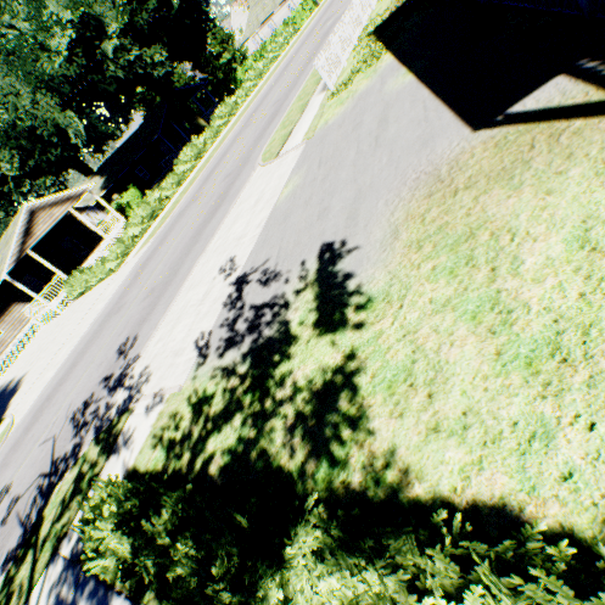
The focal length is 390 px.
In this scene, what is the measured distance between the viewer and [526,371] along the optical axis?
3.75m

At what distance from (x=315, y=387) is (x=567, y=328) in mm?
3058

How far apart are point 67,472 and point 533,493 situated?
9928mm

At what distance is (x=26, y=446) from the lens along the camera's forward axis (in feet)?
43.3

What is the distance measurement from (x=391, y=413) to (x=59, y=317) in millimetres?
31883

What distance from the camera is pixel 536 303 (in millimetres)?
4149

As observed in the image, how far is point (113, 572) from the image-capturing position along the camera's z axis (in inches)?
201

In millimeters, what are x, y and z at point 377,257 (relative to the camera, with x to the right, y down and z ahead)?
(1250, -745, 6572)

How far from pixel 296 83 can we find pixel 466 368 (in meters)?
24.7

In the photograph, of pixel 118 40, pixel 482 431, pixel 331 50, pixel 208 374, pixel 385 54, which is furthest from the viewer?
pixel 118 40

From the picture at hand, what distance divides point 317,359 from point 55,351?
20952 mm

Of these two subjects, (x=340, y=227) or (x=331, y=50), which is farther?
(x=331, y=50)

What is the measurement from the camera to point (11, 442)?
14.8m

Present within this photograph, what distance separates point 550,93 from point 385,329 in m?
4.71

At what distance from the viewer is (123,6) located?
2697cm

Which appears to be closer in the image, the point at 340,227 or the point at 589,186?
the point at 589,186

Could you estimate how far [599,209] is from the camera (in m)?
4.39

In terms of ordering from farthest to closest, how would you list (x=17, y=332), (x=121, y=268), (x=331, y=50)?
(x=17, y=332), (x=121, y=268), (x=331, y=50)

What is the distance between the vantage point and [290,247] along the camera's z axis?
9.17 m

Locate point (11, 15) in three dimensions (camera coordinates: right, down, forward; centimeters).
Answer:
(-2188, -2153, 2896)

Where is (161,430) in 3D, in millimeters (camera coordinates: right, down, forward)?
(-2802, 2534, 7559)

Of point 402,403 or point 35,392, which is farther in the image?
point 35,392

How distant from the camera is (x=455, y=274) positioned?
5.16 meters
